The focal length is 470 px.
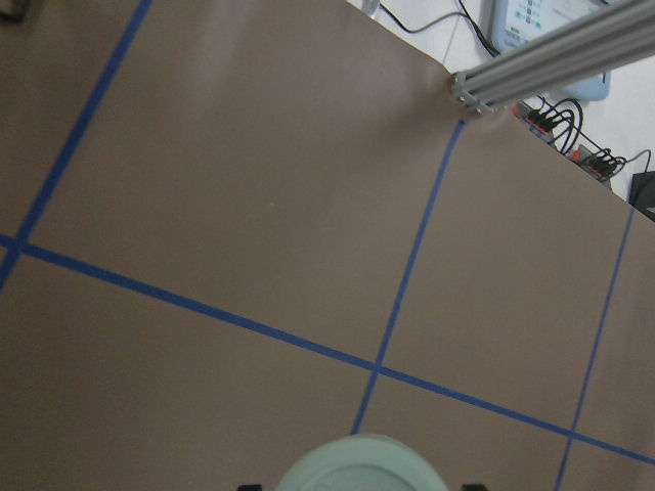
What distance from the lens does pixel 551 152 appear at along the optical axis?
715 mm

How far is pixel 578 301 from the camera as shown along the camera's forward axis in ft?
2.432

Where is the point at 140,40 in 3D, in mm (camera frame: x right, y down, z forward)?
(-182, -203, 463)

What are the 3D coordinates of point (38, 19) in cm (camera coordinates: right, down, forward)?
(-26.0, -20.5, 42.5)

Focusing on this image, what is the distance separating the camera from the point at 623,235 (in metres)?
0.793

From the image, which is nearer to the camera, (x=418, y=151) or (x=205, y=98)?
(x=205, y=98)

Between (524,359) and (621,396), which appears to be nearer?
(524,359)

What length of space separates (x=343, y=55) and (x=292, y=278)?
0.269 m

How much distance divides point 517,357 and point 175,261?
1.620 feet

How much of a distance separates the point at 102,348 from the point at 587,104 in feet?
3.048

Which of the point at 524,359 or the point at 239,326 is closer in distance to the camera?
the point at 239,326

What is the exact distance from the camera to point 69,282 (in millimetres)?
434

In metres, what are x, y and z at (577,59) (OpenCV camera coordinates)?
(0.261, -0.196, 0.494)

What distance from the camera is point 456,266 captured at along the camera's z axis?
63.4cm

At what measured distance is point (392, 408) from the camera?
1.929ft

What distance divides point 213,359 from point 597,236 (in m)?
0.628

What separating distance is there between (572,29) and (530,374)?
46.4 cm

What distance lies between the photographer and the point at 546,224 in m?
0.709

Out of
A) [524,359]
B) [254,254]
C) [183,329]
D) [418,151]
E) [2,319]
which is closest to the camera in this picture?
[2,319]

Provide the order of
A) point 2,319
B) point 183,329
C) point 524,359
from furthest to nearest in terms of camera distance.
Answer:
point 524,359, point 183,329, point 2,319

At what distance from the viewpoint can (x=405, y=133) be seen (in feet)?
1.963

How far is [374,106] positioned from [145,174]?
279mm

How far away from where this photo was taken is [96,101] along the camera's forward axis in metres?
0.445
